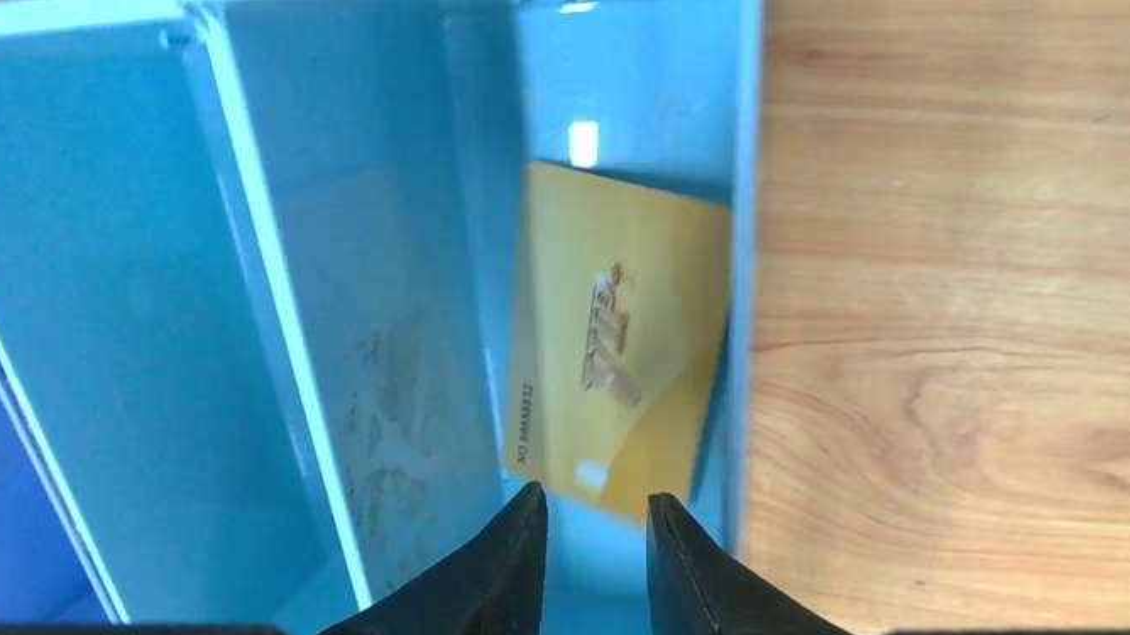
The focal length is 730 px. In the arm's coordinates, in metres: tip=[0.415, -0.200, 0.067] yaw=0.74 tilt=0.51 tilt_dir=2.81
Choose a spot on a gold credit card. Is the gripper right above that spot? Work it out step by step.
Gold credit card: pixel (614, 363)
Spot straight below the gripper: (641, 421)
Offset right in the image ~ -0.008 m
Offset up in the image ~ 0.015 m
Image right, in the arm's axes = (cos(yaw), sin(yaw)) = (cos(0.74), sin(0.74)) = (0.738, 0.674)
Image up, in the arm's axes = (-sin(yaw), cos(yaw)) = (-0.674, 0.738)
Move = offset right * image right + offset up * image up = -0.008 * (0.738, 0.674) + 0.015 * (-0.674, 0.738) = (-0.016, 0.006) m
New position = tip + move = (0.415, -0.200) + (-0.016, 0.006) = (0.399, -0.194) m
Length of the move = sqrt((-0.016)**2 + 0.006**2) = 0.017 m
Lined up (within 0.02 m)? 0.017 < 0.02, so yes
